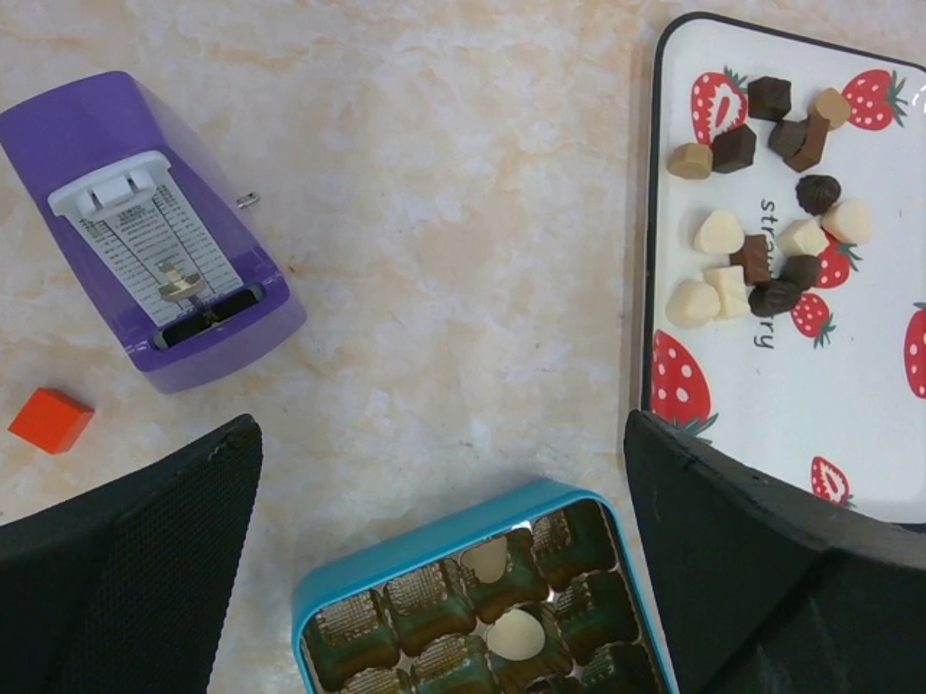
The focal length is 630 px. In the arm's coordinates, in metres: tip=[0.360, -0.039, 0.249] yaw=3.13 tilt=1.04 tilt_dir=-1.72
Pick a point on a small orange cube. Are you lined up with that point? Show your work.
Small orange cube: pixel (51, 420)
Going straight down, the gripper lands at: (352, 436)
Offset right in the image ~ -0.153 m
Offset up in the image ~ 0.006 m
Image right, in the arm's axes = (cos(yaw), sin(yaw)) = (cos(3.13), sin(3.13)) = (-1.000, 0.012)
Image up, in the arm's axes = (-sin(yaw), cos(yaw)) = (-0.012, -1.000)
Move = offset right * image right + offset up * image up = -0.153 * (-1.000, 0.012) + 0.006 * (-0.012, -1.000) = (0.153, -0.008) m
Target = tip + move = (0.360, -0.039) + (0.153, -0.008) = (0.513, -0.047) m
Distance to move = sqrt(0.153**2 + (-0.008)**2) = 0.153 m
Lined up (within 0.02 m)? 0.153 >= 0.02, so no
